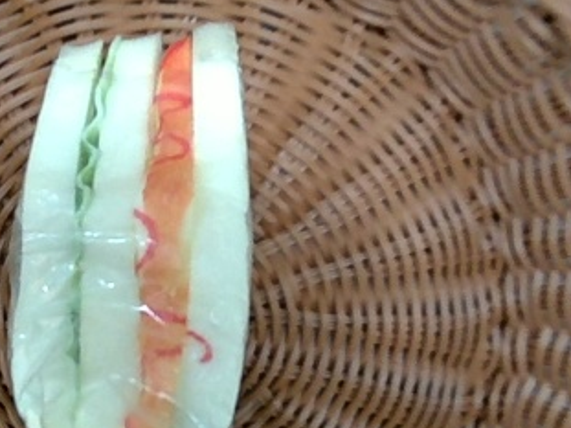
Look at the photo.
(1) Can you tell how far the spot at (469, 135) is from the camera? (Unit: meters) Tell me briefly.
Solution: Looks like 0.227 metres.
(2) quick q: the spot at (39, 368) under 0.3 metres from the cam?
Solution: yes
(3) Tell me the distance from the camera to the spot at (107, 100). (Unit: meters) Answer in a sentence.
Solution: The camera is 0.162 metres from the spot at (107, 100).
(4) How far from the camera would you say the spot at (256, 265) is? (Unit: meters) Tell me briefly.
Solution: Approximately 0.226 metres.
(5) What's the distance from my viewpoint to the spot at (423, 401)? (Unit: meters) Tell me briefly.
Solution: 0.239 metres, roughly.
